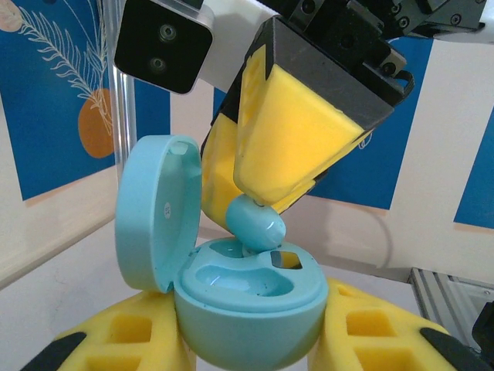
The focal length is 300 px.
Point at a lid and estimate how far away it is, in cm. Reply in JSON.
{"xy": [167, 232], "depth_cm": 8.0}
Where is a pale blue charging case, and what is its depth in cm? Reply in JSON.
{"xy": [251, 312], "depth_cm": 6.2}
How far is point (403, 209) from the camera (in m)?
0.640
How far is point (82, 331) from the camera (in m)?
0.063
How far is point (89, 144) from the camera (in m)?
0.688
